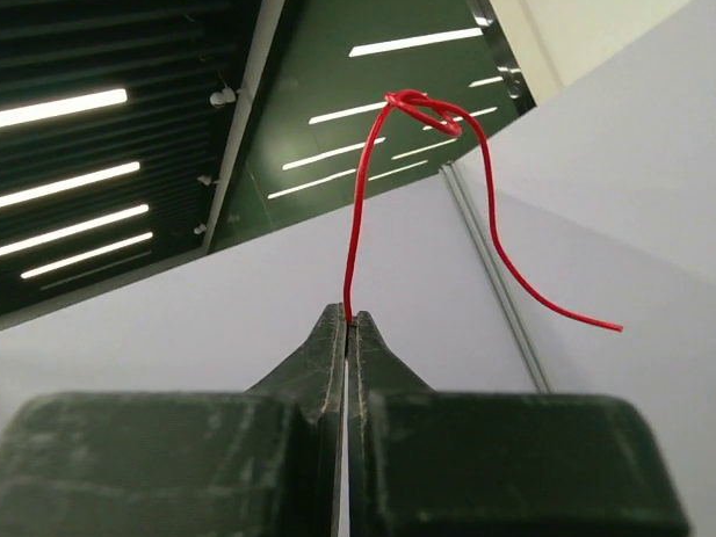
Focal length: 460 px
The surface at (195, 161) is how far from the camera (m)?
roughly 4.16 m
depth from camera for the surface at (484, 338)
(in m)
roughly 1.05 m
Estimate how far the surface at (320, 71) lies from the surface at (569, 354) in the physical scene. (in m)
roughly 2.96 m
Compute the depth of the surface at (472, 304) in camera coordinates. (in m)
roughly 1.05 m
